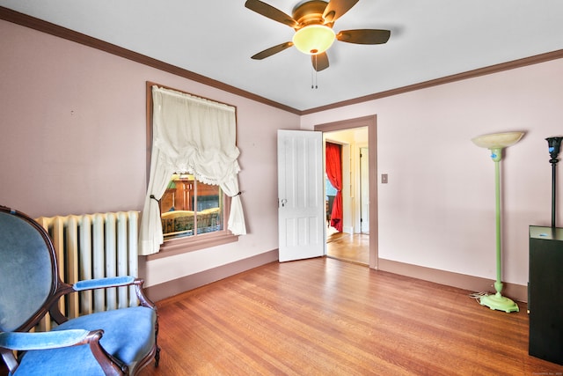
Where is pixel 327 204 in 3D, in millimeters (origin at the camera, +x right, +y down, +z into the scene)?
(1275, 462, 6836)

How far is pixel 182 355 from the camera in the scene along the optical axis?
185cm

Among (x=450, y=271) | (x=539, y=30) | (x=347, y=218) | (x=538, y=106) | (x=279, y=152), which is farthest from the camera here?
(x=347, y=218)

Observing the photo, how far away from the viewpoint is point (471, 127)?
115 inches

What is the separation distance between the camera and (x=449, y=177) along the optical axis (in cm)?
306

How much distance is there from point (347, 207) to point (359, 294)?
3.55 meters

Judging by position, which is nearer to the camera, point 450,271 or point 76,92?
point 76,92

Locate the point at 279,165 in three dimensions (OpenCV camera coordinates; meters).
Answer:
(-0.04, -0.37, 3.99)

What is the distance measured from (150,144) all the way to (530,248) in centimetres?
348

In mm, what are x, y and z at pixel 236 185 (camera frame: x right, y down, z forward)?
(-623, -36, 3404)

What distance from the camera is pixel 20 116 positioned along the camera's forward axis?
6.26 ft

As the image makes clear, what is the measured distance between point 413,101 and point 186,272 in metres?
3.63

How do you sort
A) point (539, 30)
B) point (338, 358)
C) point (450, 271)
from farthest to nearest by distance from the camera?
point (450, 271), point (539, 30), point (338, 358)

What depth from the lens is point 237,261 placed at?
350cm

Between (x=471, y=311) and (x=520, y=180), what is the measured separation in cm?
147

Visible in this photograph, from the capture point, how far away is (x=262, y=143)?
12.7 feet

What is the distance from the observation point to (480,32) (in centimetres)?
215

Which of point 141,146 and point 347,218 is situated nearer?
point 141,146

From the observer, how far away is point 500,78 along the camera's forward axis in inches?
108

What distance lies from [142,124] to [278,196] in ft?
7.12

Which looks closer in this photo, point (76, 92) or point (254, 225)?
point (76, 92)

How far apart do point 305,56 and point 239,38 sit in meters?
0.71

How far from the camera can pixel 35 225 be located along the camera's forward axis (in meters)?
1.46
